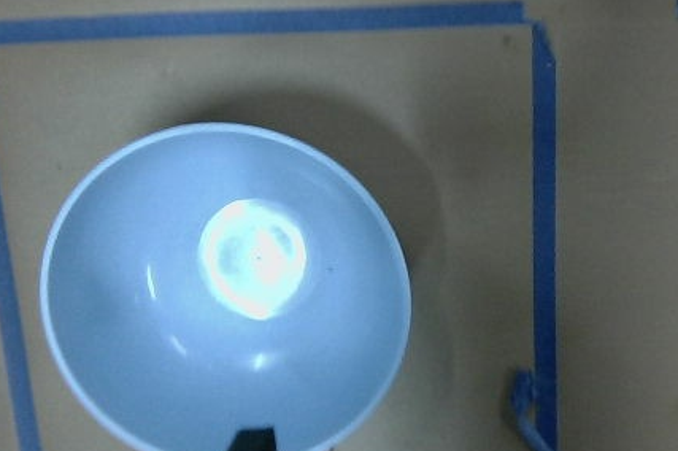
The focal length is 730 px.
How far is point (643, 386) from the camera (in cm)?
34.2
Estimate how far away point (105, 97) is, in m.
0.309
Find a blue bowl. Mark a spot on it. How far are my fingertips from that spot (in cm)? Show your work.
Where the fingertips would meet: at (500, 436), depth ≈ 16.0 cm
Blue bowl: at (226, 292), depth ≈ 32.7 cm
Ahead = object depth - fingertip depth = 32.7 - 16.0 = 16.7 cm
Right of the fingertips ≈ -11.0 cm
Down from the fingertips ≈ -0.3 cm
Total distance = √(ahead² + right² + down²) = √(16.7² + (-11.0)² + (-0.3)²) = 20.0 cm
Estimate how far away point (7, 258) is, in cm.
32.3
